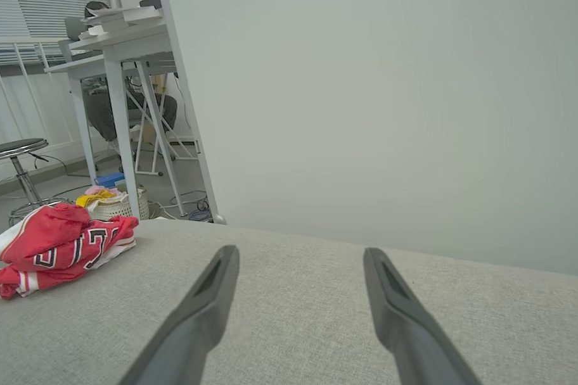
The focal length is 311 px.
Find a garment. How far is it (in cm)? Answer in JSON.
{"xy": [57, 253], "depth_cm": 37.8}
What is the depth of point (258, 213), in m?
0.818
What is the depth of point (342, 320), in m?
0.293
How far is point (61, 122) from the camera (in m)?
2.733
